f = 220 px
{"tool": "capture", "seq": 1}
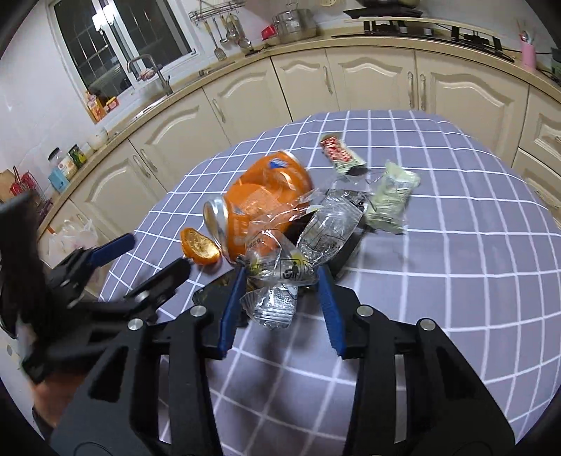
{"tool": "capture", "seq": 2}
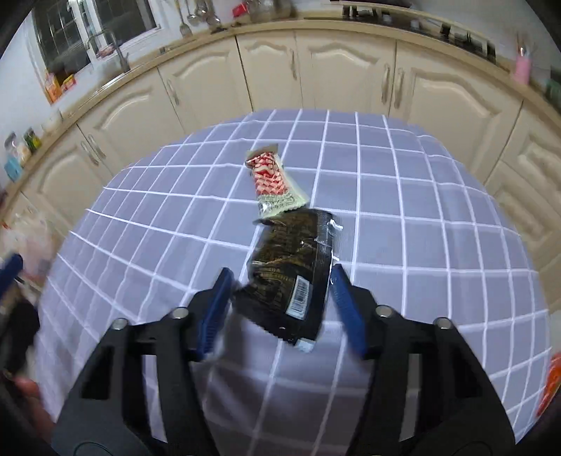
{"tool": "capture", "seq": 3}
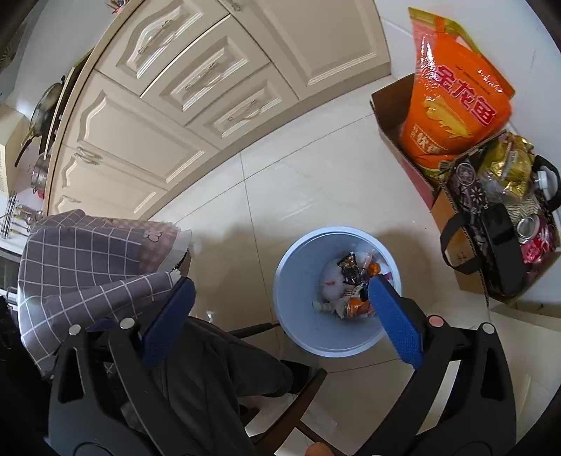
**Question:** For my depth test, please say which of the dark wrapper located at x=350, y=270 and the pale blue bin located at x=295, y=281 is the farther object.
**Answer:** The dark wrapper.

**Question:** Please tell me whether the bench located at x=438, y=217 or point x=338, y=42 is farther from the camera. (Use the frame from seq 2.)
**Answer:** Point x=338, y=42.

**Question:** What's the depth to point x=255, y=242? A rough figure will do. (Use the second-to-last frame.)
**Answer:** Roughly 14 cm.

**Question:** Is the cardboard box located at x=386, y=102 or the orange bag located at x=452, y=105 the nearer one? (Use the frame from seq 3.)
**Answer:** The orange bag.

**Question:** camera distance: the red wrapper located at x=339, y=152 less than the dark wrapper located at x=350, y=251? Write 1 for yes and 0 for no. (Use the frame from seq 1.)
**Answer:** 0

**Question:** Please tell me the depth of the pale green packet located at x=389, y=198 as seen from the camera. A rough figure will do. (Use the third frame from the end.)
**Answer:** Roughly 16 cm.

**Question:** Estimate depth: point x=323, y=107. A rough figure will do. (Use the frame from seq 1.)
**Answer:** Roughly 99 cm.

